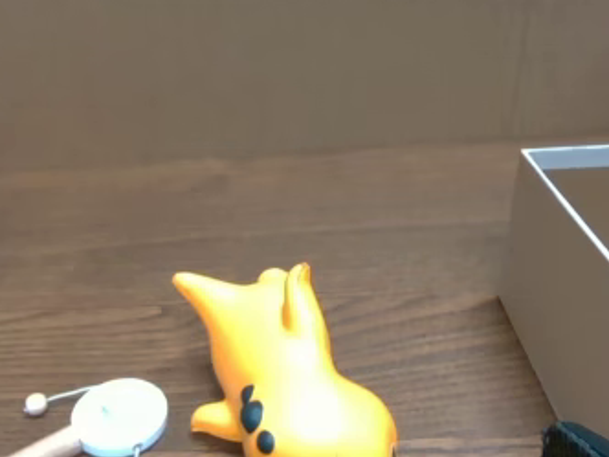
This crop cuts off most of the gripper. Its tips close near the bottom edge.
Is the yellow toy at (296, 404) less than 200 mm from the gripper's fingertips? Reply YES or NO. YES.
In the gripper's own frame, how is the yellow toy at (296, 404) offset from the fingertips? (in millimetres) Right 18 mm, down 97 mm and forward 115 mm.
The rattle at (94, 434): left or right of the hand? Left.
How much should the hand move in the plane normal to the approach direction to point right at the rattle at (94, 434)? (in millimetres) Left 79 mm and down 152 mm.
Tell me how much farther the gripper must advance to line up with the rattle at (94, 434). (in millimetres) 154 mm.
